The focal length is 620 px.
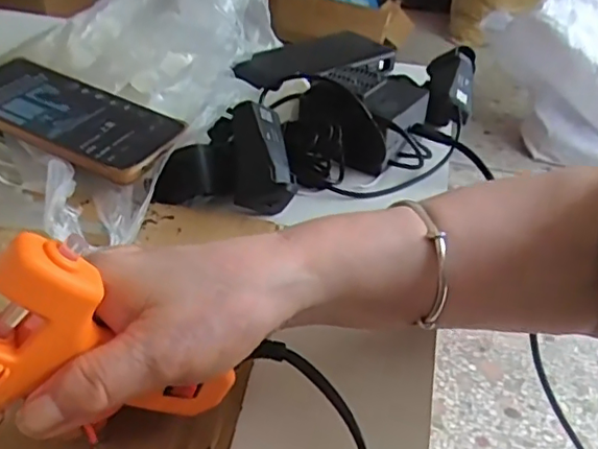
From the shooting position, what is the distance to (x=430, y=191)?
46.2 cm

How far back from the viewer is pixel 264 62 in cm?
61.8

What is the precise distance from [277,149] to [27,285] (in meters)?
0.225

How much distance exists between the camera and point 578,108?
75.85 inches

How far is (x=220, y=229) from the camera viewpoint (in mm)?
394

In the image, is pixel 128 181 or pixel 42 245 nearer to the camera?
pixel 42 245

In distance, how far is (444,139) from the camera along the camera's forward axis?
46.4 cm

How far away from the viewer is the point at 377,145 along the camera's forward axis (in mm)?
440

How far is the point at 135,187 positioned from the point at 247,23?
0.297m

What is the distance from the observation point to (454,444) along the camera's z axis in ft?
3.925

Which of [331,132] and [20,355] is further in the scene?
[331,132]

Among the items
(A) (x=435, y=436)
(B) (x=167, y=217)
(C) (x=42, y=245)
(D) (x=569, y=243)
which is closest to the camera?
(C) (x=42, y=245)

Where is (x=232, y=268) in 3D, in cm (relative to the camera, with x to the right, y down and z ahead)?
(-2.6, 1.7, 23.7)

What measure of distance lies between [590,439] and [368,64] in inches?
38.61

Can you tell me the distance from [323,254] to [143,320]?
0.079 metres

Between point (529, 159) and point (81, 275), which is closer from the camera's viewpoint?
point (81, 275)

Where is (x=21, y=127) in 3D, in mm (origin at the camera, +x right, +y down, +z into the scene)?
(-192, -67, 420)

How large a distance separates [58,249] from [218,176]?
0.691ft

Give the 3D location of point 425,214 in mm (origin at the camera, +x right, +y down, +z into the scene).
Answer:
(60, -5, 296)

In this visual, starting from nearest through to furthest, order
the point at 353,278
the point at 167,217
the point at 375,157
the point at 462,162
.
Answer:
the point at 353,278 → the point at 167,217 → the point at 375,157 → the point at 462,162

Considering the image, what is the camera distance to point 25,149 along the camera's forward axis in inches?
16.64

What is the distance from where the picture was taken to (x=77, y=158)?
407 mm
